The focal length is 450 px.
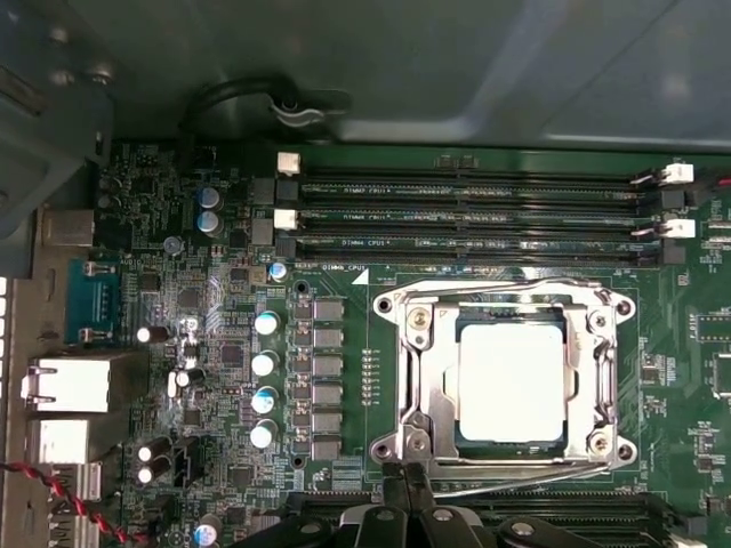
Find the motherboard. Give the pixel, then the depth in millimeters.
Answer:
[342, 456], 171 millimeters

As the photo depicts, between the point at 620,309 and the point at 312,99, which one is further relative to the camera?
the point at 620,309

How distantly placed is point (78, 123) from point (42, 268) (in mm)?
53

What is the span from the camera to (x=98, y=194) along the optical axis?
0.557 ft

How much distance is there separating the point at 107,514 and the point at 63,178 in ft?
0.397

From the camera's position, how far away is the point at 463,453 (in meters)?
0.170

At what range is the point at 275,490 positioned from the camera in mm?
170

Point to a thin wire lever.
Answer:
[504,285]

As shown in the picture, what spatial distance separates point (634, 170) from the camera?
0.178 m

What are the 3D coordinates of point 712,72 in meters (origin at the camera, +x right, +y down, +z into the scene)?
(0.095, -0.057, 0.123)

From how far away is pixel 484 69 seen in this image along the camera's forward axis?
12.8cm

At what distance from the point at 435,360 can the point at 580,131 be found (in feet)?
0.330

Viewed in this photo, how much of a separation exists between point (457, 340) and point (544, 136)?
3.33 inches

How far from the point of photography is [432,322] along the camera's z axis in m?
0.169

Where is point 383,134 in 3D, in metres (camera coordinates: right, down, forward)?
(0.007, -0.056, 0.174)

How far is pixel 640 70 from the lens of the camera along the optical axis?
123mm

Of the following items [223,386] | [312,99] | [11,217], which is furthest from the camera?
[223,386]

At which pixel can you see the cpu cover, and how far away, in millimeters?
[426, 376], 167 millimeters

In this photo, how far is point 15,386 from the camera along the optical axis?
13.7 centimetres
